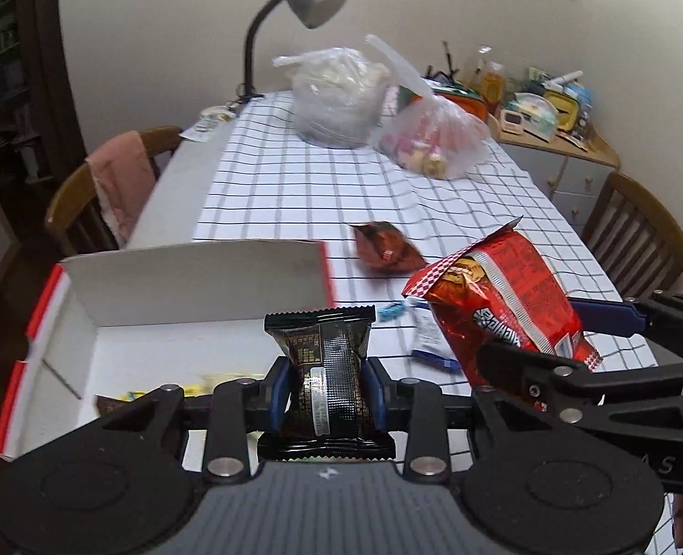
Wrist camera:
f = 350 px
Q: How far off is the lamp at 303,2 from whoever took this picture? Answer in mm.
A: The depth is 560 millimeters.
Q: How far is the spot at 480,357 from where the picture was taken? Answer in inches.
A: Around 5.5 inches.
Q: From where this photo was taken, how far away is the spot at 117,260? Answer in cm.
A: Roughly 28.5 centimeters from the viewpoint.
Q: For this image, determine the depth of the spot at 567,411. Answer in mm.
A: 80 millimeters, roughly.
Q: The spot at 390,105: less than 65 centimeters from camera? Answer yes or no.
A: No
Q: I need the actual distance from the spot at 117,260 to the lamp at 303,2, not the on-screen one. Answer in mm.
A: Roughly 648 millimeters in a straight line.
